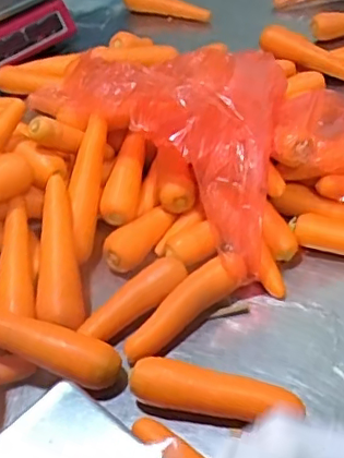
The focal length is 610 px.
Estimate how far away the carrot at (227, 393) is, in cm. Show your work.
Edge pixels: (128, 376), (305, 411)
True size ≈ 17.6 cm
Apparent size = √((305 − 128)² + (411 − 376)²) = 180 px
Depth = focal length × true size ÷ apparent size = 610 × 17.6 ÷ 180 = 59.6 cm
